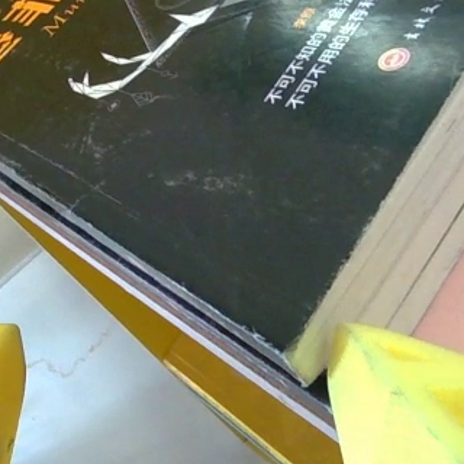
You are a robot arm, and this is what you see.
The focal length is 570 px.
**Question:** Is the arm lined up on the cover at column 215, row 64, give or take 0.01 metres?
**Answer:** No.

